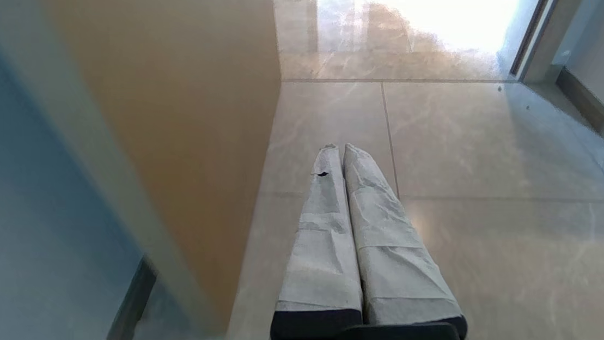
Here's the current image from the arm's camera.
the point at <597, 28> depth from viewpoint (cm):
116.3
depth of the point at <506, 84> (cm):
137.1
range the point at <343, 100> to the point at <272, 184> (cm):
48.8
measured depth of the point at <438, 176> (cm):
103.9
